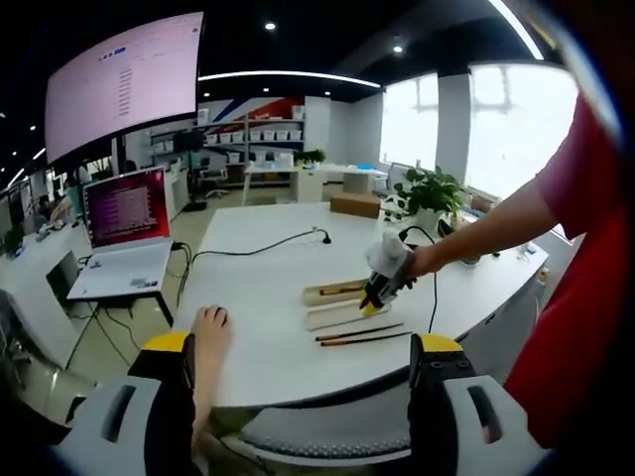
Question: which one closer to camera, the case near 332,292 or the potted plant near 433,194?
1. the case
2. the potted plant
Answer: 1. the case

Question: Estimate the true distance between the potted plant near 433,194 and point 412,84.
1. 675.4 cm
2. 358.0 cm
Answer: 2. 358.0 cm

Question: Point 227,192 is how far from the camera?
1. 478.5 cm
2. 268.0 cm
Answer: 1. 478.5 cm

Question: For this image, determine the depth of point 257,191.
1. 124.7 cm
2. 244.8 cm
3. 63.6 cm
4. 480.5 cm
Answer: 4. 480.5 cm

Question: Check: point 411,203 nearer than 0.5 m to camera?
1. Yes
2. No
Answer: 2. No

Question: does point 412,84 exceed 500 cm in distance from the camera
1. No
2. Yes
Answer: 1. No

